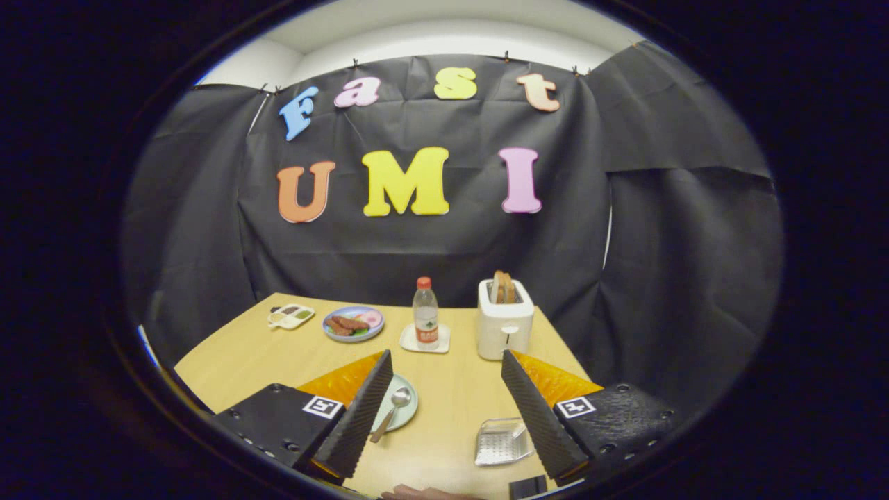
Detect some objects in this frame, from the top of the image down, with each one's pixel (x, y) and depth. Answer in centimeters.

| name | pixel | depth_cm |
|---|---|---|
| yellow letter | [424, 175] | 82.7 |
| pink letter | [521, 198] | 83.0 |
| yellow letter | [290, 210] | 82.1 |
| bread slice | [496, 292] | 54.3 |
| plastic bottle | [425, 306] | 51.2 |
| white paint palette | [289, 317] | 61.2 |
| white toaster | [500, 327] | 46.3 |
| metal spoon | [402, 396] | 36.7 |
| light green plate | [402, 415] | 31.4 |

